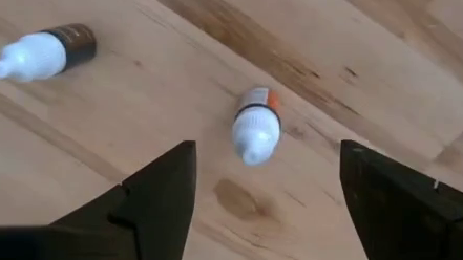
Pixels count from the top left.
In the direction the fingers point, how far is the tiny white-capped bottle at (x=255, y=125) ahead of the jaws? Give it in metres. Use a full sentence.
Looking down the gripper's axis, the fingertips are behind the tiny white-capped bottle at (x=255, y=125) by 0.014 m.

